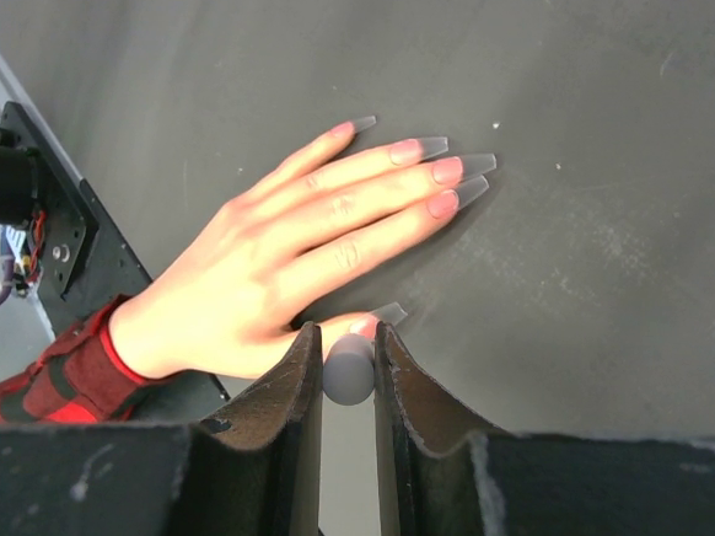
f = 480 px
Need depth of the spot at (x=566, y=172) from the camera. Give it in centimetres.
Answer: Approximately 16.2 centimetres.
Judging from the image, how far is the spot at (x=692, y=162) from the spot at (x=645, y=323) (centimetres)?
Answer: Approximately 5.0 centimetres.
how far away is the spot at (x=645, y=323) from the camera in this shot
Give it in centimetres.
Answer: Approximately 14.8 centimetres.
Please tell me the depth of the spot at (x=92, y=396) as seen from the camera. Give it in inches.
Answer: Approximately 10.4 inches.
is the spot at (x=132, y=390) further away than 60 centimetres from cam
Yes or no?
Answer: No.
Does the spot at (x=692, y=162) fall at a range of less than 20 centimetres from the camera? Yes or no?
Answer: Yes.
